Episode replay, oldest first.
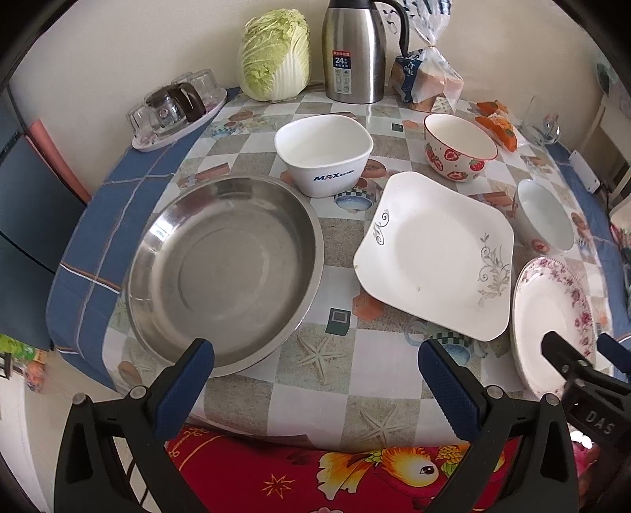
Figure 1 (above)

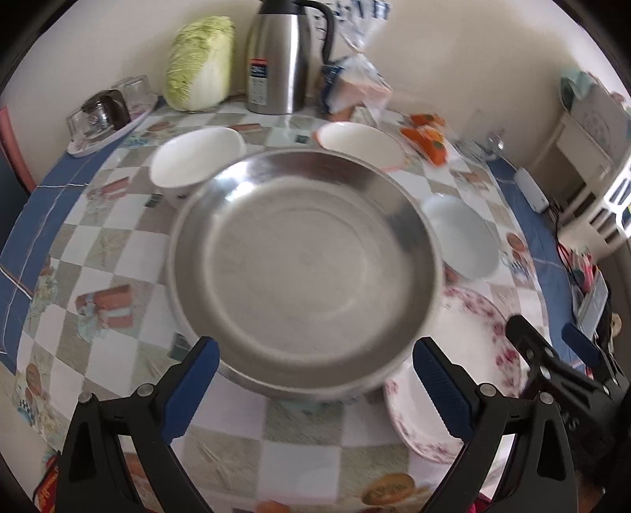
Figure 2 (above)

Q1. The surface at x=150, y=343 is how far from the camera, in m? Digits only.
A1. 0.183

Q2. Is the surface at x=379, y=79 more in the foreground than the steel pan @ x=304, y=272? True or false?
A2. false

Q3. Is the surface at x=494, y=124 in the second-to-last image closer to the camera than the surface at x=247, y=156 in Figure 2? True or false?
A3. false

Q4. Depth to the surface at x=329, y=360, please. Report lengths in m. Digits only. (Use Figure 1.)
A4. 0.195

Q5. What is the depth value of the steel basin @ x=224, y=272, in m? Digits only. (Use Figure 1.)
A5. 0.241

